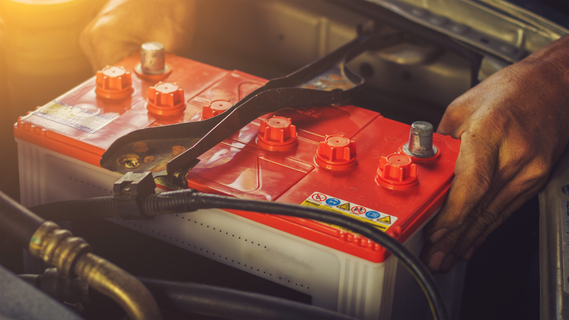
Can you tell how far the plastic connector near (x=133, y=195) is from the camera?
roughly 494 millimeters
Could you estimate how far the round orange cap near (x=396, y=172) is from the camera?
roughly 529 millimeters
How far back from the lens is the red car battery near (x=253, y=169)?
roughly 545 millimeters
If I'm looking through this camera, how far away is the brass hose fitting?
roughly 440 millimeters
Find the depth of the black rubber hose near (x=261, y=206).
roughly 468 millimeters
Is the surface at (x=377, y=253) set back farther from the camera than the surface at (x=117, y=126)?
no
